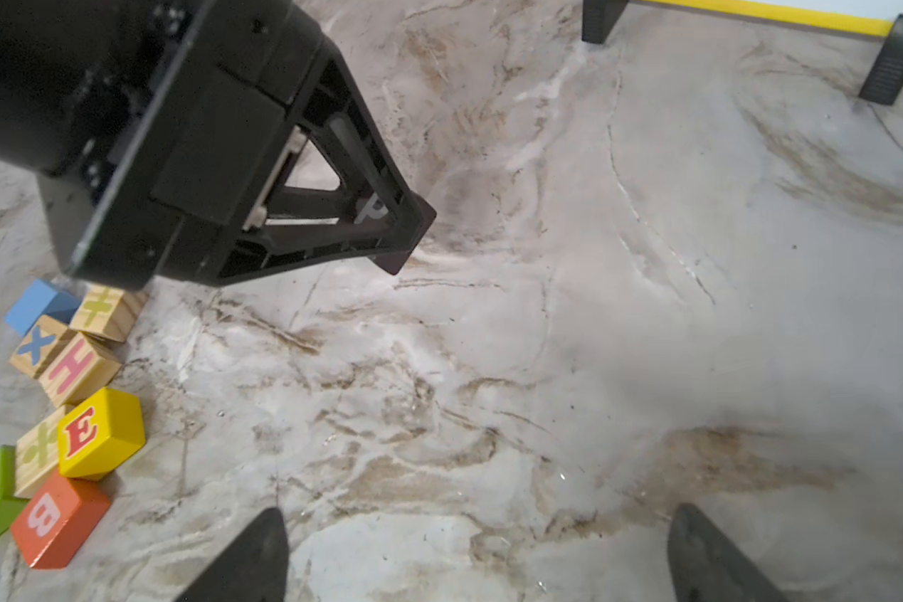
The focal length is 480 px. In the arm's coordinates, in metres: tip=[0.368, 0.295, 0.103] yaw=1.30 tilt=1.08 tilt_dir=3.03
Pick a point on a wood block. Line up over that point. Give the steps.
Wood block: pixel (102, 437)
Going straight down, the gripper lands at: (553, 560)
Offset right in the image: about -0.202 m
Offset up in the image: about 0.047 m
Image right, in the arm's axes = (cos(yaw), sin(yaw)) = (cos(1.30), sin(1.30)) = (0.267, 0.964)
Image up, in the arm's axes = (-sin(yaw), cos(yaw)) = (-0.964, 0.267)
Move = offset right * image right + offset up * image up = -0.202 * (0.267, 0.964) + 0.047 * (-0.964, 0.267) = (-0.099, -0.182) m
Goal = tip + move = (0.368, 0.295) + (-0.099, -0.182) = (0.269, 0.113) m
Length of the move = sqrt((-0.099)^2 + (-0.182)^2) = 0.207 m
Lined up before the move (within 0.02 m)? 0.207 >= 0.02, so no
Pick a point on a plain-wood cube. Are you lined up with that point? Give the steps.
Plain-wood cube: pixel (107, 316)
Going straight down, the gripper lands at: (553, 560)
Offset right in the image: about -0.237 m
Offset up in the image: about 0.112 m
Image right, in the arm's axes = (cos(yaw), sin(yaw)) = (cos(1.30), sin(1.30)) = (0.267, 0.964)
Image up, in the arm's axes = (-sin(yaw), cos(yaw)) = (-0.964, 0.267)
Move = offset right * image right + offset up * image up = -0.237 * (0.267, 0.964) + 0.112 * (-0.964, 0.267) = (-0.171, -0.199) m
Goal = tip + move = (0.368, 0.295) + (-0.171, -0.199) = (0.197, 0.096) m
Length of the move = sqrt((-0.171)^2 + (-0.199)^2) = 0.262 m
Lined up (within 0.02 m)? 0.262 >= 0.02, so no
